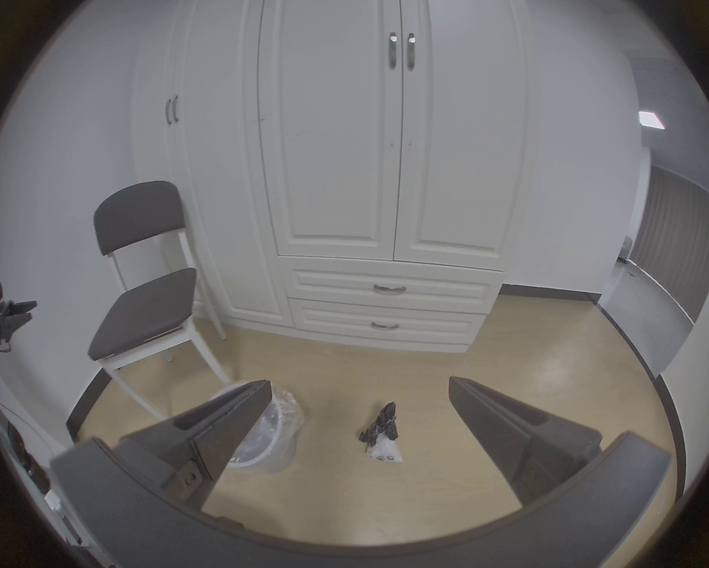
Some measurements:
nearer to lens (the point at 427,412 / the point at 462,172): the point at 462,172
the point at 397,163 observed depth: 46 centimeters
the point at 508,239 z distance from camera: 50 centimeters
the point at 435,341 behind the point at 448,241 (depth): 23 centimeters
camera-to-point at 405,435 distance: 54 centimeters
